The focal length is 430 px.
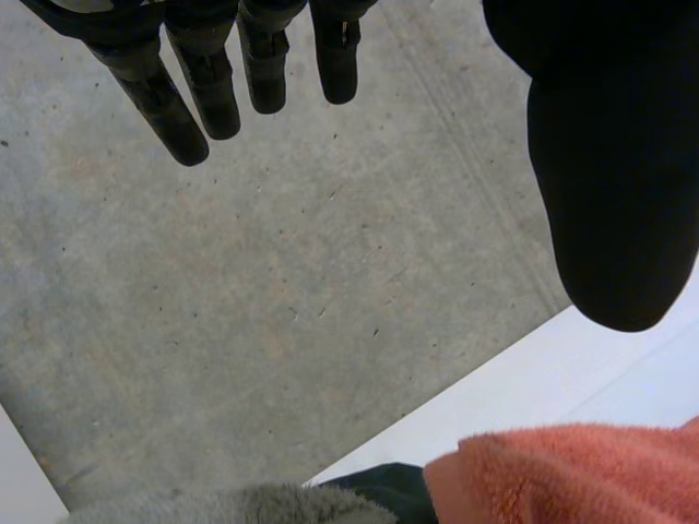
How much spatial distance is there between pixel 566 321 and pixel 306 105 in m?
0.390

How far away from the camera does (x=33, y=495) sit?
0.402m

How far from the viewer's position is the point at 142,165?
1.458 feet

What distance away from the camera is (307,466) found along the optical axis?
1.497 feet

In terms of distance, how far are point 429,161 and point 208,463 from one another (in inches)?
16.04

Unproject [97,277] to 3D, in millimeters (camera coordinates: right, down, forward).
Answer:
(-257, 12, 432)

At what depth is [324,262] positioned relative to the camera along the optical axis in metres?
0.470

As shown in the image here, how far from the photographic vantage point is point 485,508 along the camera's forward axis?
0.390 ft

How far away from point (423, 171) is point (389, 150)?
0.046 metres

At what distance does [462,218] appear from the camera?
499 mm

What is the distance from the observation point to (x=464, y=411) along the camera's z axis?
1.536 feet

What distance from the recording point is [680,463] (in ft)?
0.439

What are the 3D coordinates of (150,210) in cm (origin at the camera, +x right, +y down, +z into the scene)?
(-20.8, -5.8, 44.3)

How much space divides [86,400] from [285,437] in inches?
7.97

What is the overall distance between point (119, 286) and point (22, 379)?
126 mm

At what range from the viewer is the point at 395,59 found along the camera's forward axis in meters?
0.495

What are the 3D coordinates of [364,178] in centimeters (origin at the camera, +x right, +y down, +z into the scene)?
(1.5, -9.8, 48.2)

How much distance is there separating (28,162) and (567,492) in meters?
0.521
